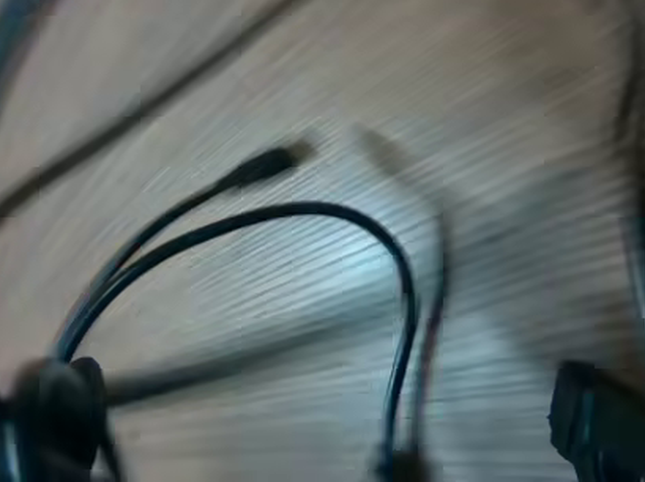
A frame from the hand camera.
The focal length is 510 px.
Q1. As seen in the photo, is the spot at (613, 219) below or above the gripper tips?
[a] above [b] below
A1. a

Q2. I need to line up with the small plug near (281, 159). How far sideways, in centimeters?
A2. Left by 2.0 cm

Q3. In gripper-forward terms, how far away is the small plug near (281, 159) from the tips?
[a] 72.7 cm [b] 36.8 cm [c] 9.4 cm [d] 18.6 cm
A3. c

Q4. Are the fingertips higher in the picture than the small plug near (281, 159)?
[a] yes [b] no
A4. b

